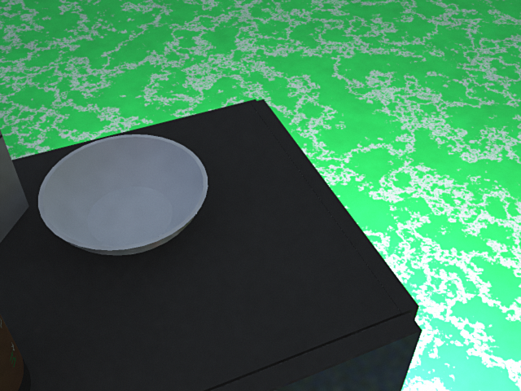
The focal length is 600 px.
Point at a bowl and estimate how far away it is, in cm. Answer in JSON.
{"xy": [123, 194], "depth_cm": 43.4}
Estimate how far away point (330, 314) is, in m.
0.366
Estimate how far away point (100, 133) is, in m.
1.398
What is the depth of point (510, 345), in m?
1.001
